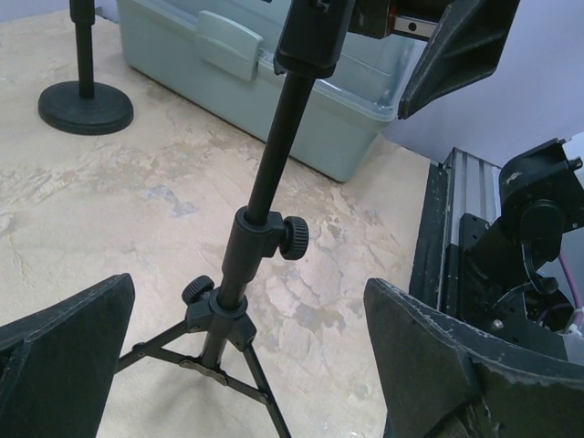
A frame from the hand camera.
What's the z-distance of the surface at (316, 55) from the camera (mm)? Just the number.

127

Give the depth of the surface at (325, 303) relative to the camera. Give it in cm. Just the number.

37

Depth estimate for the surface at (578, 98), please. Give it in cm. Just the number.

59

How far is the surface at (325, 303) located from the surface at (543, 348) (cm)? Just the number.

22

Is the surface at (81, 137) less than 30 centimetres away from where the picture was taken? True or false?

False

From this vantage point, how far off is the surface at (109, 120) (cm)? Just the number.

46

